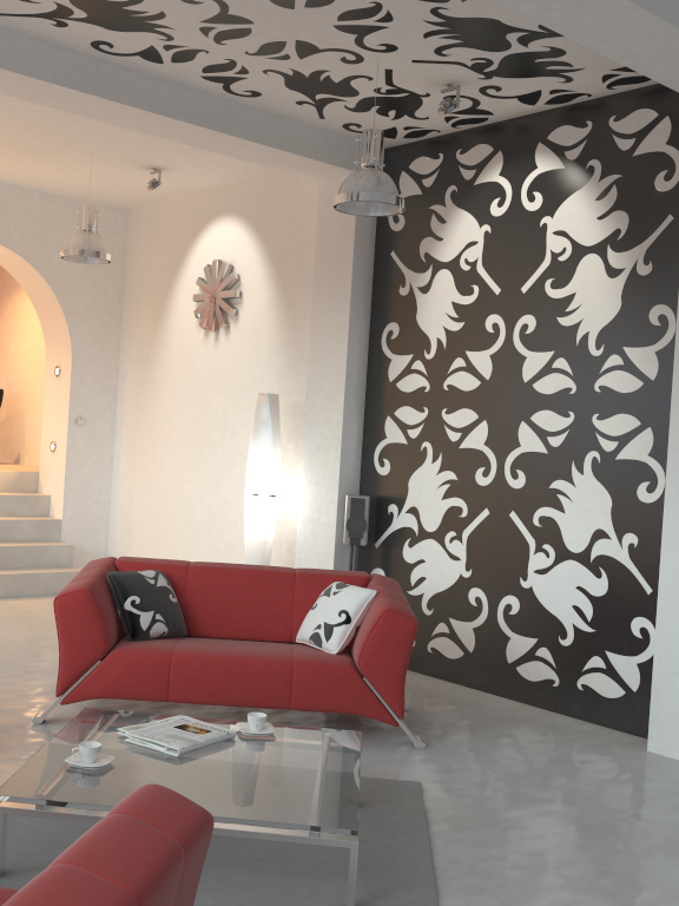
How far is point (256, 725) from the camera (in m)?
4.15
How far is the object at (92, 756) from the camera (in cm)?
365.9
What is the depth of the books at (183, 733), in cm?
402.0
